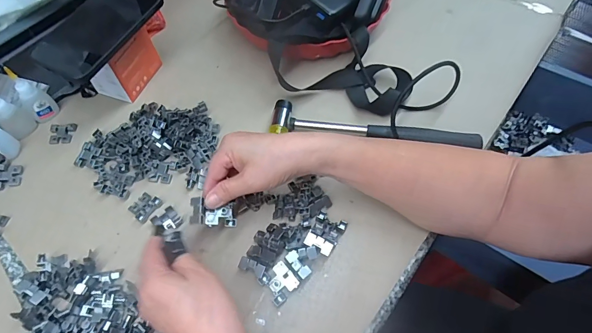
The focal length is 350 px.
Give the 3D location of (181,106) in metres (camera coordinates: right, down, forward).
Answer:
(-0.160, -0.084, 0.481)

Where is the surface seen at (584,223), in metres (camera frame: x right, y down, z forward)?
(0.214, 0.042, 0.278)

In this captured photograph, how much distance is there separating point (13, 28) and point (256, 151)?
34.7cm

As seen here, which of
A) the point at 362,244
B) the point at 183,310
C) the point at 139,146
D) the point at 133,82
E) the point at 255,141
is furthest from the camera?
the point at 133,82

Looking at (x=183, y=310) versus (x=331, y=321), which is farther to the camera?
(x=331, y=321)

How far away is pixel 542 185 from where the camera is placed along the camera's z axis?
30.4cm

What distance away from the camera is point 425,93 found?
46.2cm

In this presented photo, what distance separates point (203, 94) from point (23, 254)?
28.5 cm

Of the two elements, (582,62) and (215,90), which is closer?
(215,90)

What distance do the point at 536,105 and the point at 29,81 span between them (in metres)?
0.921

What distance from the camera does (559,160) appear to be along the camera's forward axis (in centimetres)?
30.5

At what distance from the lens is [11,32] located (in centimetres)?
39.7

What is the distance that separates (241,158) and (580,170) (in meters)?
0.274

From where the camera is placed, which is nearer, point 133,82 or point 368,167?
point 368,167

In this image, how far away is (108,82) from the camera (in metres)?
0.469

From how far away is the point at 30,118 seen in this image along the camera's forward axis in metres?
0.457

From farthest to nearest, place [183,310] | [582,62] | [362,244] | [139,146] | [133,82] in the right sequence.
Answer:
[582,62] > [133,82] > [139,146] > [362,244] > [183,310]

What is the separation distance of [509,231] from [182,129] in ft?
1.199

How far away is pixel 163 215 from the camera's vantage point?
0.392m

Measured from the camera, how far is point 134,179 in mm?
419

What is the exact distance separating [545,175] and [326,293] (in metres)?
0.217

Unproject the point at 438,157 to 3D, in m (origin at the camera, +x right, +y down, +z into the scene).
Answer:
(0.135, -0.009, 0.345)

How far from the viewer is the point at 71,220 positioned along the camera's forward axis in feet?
1.303
